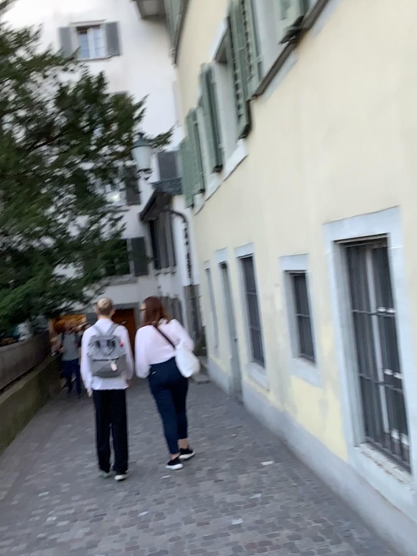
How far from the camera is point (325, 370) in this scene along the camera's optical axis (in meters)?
4.83

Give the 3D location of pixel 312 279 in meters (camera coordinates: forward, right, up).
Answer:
(4.97, 0.77, -0.01)

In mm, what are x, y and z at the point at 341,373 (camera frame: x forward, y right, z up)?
(4454, 887, -643)

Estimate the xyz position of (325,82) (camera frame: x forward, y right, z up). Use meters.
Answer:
(4.18, 0.72, 1.19)

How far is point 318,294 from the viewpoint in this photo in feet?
15.8

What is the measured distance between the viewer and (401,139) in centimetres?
308

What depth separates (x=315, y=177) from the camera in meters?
4.51

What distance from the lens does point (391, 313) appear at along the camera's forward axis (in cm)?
367

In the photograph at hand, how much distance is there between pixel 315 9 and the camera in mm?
4302

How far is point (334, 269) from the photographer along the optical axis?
4.45 meters

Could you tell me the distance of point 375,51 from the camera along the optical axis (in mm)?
3297

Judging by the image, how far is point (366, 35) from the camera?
3.41 meters
